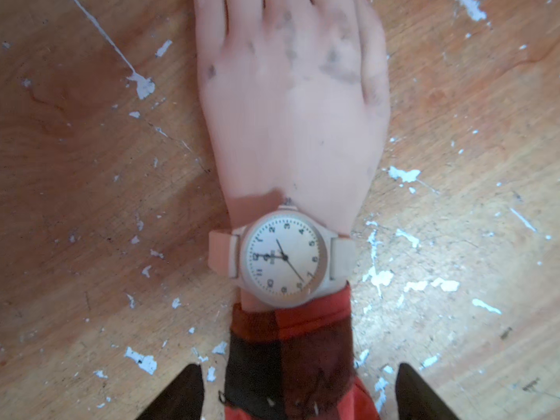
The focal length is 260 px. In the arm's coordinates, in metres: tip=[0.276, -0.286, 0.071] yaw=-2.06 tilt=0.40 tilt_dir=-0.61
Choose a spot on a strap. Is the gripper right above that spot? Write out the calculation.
Strap: pixel (343, 245)
Going straight down, the gripper lands at: (296, 362)
Gap right in the image ≈ 0.019 m
Gap up in the image ≈ 0.043 m
Image right, in the arm's axes = (cos(yaw), sin(yaw)) = (cos(-2.06), sin(-2.06)) = (-0.470, -0.883)
Image up, in the arm's axes = (-sin(yaw), cos(yaw)) = (0.883, -0.470)
Move = gap right × image right + gap up × image up = 0.019 × (-0.470, -0.883) + 0.043 × (0.883, -0.470) = (0.029, -0.037) m
Goal = tip + move = (0.276, -0.286) + (0.029, -0.037) = (0.305, -0.323) m
Length of the move = √(0.029² + (-0.037)²) = 0.047 m
Lined up (within 0.02 m)? 0.047 ≥ 0.02, so no
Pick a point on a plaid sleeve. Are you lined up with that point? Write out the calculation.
Plaid sleeve: pixel (301, 417)
Going straight down, the gripper lands at: (296, 362)
Gap right in the image ≈ 0.002 m
Gap up in the image ≈ -0.021 m
Image right, in the arm's axes = (cos(yaw), sin(yaw)) = (cos(-2.06), sin(-2.06)) = (-0.470, -0.883)
Image up, in the arm's axes = (-sin(yaw), cos(yaw)) = (0.883, -0.470)
Move = gap right × image right + gap up × image up = 0.002 × (-0.470, -0.883) + (-0.021) × (0.883, -0.470) = (-0.019, 0.008) m
Goal = tip + move = (0.276, -0.286) + (-0.019, 0.008) = (0.257, -0.278) m
Length of the move = √((-0.019)² + 0.008²) = 0.021 m
Lined up (within 0.02 m)? 0.021 ≥ 0.02, so no
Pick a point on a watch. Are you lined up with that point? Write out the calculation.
Watch: pixel (283, 257)
Going straight down, the gripper lands at: (296, 362)
Gap right in the image ≈ -0.005 m
Gap up in the image ≈ 0.040 m
Image right, in the arm's axes = (cos(yaw), sin(yaw)) = (cos(-2.06), sin(-2.06)) = (-0.470, -0.883)
Image up, in the arm's axes = (-sin(yaw), cos(yaw)) = (0.883, -0.470)
Move = gap right × image right + gap up × image up = -0.005 × (-0.470, -0.883) + 0.040 × (0.883, -0.470) = (0.038, -0.014) m
Goal = tip + move = (0.276, -0.286) + (0.038, -0.014) = (0.314, -0.300) m
Length of the move = √(0.038² + (-0.014)²) = 0.040 m
Lined up (within 0.02 m)? 0.040 ≥ 0.02, so no
